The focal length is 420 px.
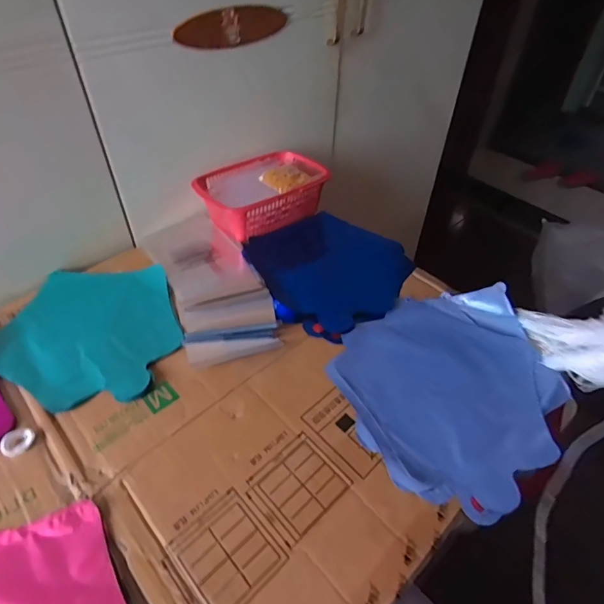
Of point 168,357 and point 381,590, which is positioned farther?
point 168,357

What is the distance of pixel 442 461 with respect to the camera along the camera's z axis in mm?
434

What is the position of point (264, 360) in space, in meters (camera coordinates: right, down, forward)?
(-0.046, 0.071, 0.506)

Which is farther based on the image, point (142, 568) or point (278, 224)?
point (278, 224)

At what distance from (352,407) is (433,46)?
1.013 metres

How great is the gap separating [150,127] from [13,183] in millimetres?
373

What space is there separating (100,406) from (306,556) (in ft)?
0.884

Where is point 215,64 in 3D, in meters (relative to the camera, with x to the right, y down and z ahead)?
(-0.175, -0.482, 0.841)

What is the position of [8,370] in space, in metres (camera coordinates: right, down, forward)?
(-0.347, 0.081, 0.491)

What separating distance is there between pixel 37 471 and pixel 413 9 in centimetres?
118.1

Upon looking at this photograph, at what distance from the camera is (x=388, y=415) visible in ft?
1.523

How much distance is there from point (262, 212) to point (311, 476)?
1.332 ft

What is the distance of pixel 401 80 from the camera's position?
1103 millimetres

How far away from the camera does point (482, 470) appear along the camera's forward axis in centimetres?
43.0

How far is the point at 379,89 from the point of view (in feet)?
3.675

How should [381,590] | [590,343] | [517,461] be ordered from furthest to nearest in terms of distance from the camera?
[590,343]
[517,461]
[381,590]

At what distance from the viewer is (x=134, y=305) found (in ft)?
1.880

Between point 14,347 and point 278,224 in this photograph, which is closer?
point 14,347

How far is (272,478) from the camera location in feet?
1.363

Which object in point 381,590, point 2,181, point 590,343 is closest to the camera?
point 381,590

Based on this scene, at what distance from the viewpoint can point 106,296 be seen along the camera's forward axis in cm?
58.6

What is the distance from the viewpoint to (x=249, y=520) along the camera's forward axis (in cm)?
38.7

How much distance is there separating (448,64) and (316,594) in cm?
119.9
